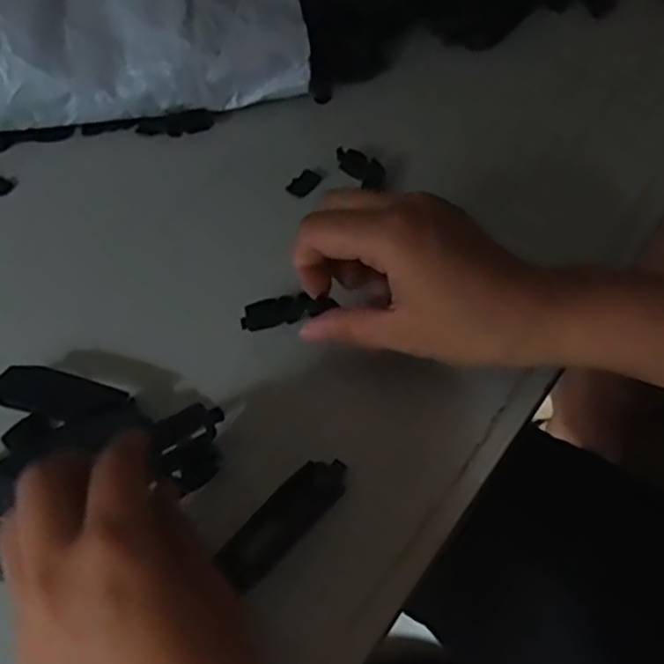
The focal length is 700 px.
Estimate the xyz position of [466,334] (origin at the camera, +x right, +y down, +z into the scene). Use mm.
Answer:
(56, 1, 295)

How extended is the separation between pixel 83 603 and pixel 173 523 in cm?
4.0

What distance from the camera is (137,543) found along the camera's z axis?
0.728 ft

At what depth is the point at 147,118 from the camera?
0.464 metres

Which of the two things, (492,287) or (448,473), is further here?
(448,473)

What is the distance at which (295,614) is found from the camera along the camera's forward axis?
0.282 m

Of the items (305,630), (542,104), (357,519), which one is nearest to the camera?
(305,630)

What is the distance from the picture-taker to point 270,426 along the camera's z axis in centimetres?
33.2

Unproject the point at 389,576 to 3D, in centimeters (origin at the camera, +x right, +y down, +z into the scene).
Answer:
(2.4, 10.3, 29.5)

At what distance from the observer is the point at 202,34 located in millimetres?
436

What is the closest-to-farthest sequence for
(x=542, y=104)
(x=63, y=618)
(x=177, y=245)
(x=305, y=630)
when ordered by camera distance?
(x=63, y=618)
(x=305, y=630)
(x=177, y=245)
(x=542, y=104)

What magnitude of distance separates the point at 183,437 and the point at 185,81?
9.35 inches

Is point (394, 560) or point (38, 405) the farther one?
point (38, 405)

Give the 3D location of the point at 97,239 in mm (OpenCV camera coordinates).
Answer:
(-142, -56, 425)

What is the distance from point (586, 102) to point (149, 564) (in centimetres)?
40.6

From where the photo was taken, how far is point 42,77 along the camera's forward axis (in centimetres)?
42.9

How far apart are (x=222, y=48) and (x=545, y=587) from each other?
1.280ft

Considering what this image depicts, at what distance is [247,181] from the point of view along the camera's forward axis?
0.436 m

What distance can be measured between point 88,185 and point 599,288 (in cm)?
31.6

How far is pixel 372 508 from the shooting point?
312mm

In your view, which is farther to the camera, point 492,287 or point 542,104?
point 542,104

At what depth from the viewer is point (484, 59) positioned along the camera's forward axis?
493 mm

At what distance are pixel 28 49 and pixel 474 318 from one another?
0.322 metres
